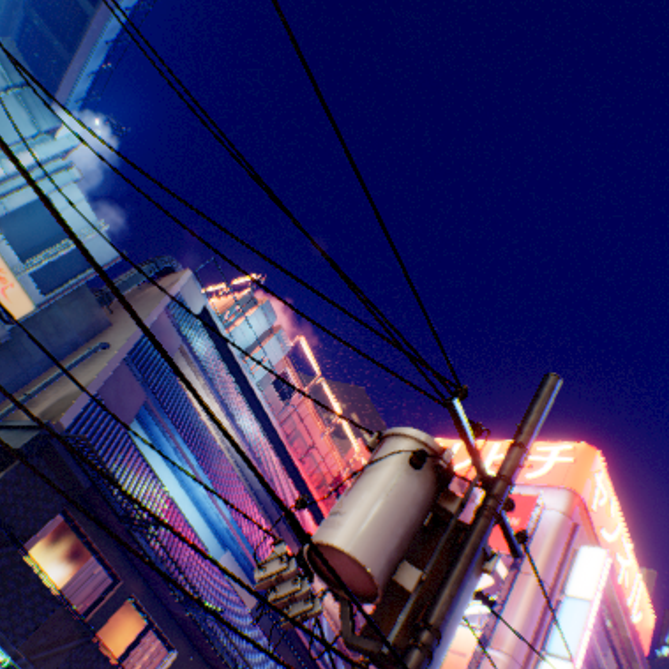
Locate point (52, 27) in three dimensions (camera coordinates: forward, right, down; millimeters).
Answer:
(28909, -14854, -15909)

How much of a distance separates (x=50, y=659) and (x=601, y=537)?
33345 millimetres

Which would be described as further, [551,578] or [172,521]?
[551,578]

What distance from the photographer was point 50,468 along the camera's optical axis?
10.3 metres

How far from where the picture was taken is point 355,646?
4969 millimetres

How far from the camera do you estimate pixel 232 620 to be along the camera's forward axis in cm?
1375

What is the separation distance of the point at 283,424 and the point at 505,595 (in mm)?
14415

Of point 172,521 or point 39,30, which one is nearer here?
point 172,521

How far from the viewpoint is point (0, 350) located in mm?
14674

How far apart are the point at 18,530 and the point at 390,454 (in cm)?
811

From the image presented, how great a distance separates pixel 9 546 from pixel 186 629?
565cm

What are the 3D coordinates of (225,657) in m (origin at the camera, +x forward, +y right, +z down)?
(12.72, -2.64, 7.72)

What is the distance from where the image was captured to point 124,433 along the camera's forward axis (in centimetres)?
1259

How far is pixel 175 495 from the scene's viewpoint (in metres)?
15.8

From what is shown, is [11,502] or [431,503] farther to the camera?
[11,502]

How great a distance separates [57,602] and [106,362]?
5.45m

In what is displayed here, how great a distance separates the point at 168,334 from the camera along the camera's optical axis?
17.1 m

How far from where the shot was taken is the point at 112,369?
13.0 metres

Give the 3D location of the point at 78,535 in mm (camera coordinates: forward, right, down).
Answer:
(12145, -5961, 4689)

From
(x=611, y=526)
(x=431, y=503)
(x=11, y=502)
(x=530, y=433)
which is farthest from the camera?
(x=611, y=526)

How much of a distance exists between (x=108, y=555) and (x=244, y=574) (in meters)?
6.20

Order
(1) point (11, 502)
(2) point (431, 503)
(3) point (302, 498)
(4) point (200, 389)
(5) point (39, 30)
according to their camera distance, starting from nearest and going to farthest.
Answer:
(2) point (431, 503), (3) point (302, 498), (1) point (11, 502), (4) point (200, 389), (5) point (39, 30)

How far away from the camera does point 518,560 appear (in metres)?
30.2
